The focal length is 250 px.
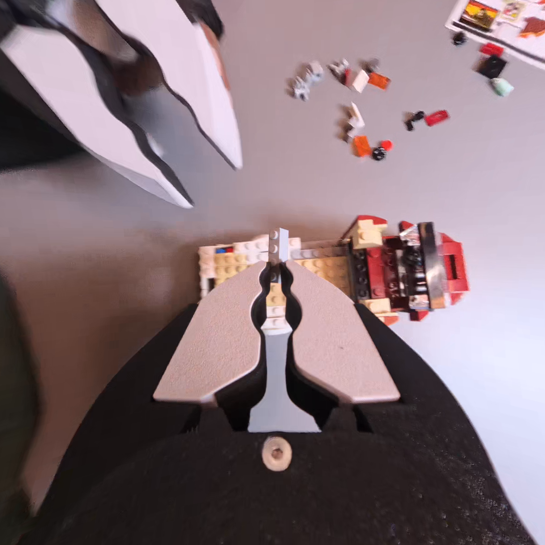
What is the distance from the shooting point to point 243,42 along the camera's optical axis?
0.23m

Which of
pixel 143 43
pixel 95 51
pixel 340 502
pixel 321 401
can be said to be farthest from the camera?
pixel 95 51

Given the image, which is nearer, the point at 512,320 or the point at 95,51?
the point at 95,51

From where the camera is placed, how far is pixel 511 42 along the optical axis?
21.2cm

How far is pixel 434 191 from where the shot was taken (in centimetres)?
20.1

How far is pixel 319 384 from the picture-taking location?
0.07 m

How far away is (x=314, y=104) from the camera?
21.8 cm

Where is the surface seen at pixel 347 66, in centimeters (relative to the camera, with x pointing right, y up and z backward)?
(6.6, 17.8, -22.0)

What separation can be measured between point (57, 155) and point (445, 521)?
1.026 ft

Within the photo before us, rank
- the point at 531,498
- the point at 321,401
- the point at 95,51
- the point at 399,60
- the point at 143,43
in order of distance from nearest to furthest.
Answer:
the point at 321,401
the point at 143,43
the point at 95,51
the point at 531,498
the point at 399,60

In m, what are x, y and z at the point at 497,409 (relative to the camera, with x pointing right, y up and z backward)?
(0.166, -0.101, -0.176)

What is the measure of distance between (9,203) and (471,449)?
1.111ft

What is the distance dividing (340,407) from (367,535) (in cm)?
2.5

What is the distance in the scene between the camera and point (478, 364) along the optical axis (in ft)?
0.60

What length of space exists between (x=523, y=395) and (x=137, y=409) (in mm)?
254

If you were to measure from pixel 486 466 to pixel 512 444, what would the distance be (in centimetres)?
19.8

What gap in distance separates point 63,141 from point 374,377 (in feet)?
0.93

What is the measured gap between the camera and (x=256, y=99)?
22.2cm

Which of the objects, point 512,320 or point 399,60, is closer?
point 512,320

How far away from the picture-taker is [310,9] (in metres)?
0.23

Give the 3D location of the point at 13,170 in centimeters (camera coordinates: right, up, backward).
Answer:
(-23.0, 9.0, -22.9)

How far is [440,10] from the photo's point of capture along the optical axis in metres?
0.22
